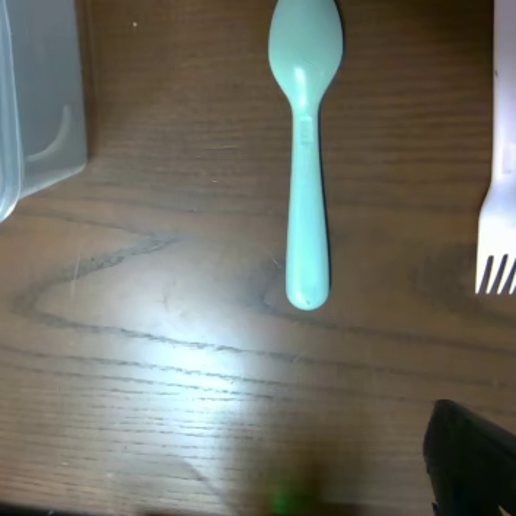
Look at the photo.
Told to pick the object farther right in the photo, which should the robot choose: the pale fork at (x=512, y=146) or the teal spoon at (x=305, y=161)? the pale fork
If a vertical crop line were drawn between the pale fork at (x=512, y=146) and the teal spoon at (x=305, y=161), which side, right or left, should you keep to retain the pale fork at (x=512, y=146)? right
